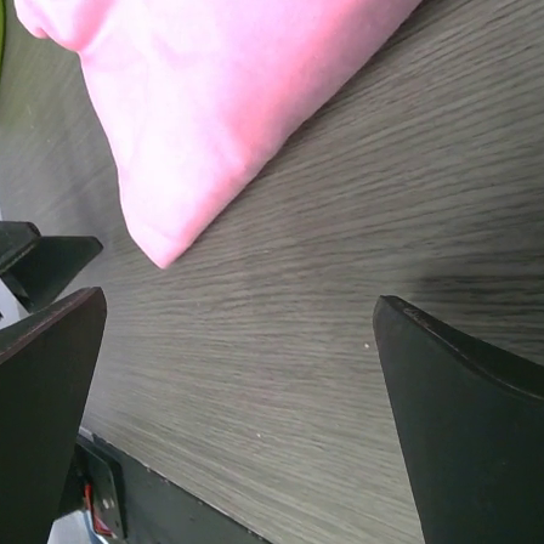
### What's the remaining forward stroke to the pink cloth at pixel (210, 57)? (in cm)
7.2 cm

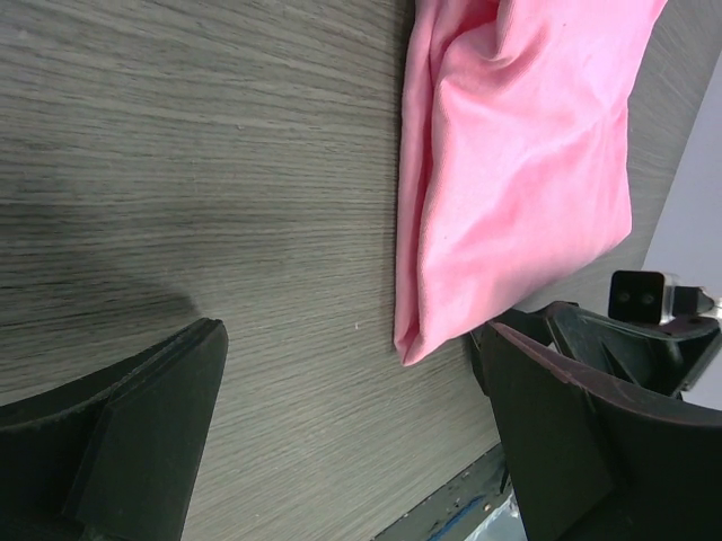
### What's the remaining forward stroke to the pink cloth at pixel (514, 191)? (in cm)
10.6 cm

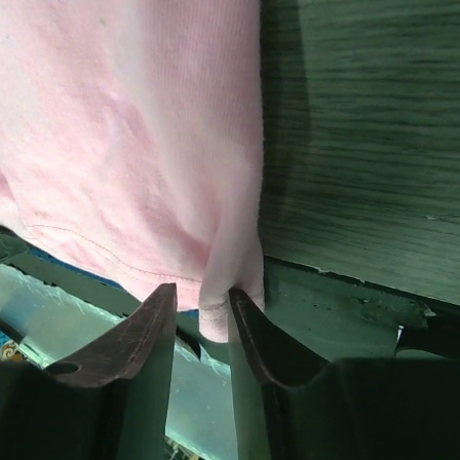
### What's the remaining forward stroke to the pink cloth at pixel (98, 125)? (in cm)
2.6 cm

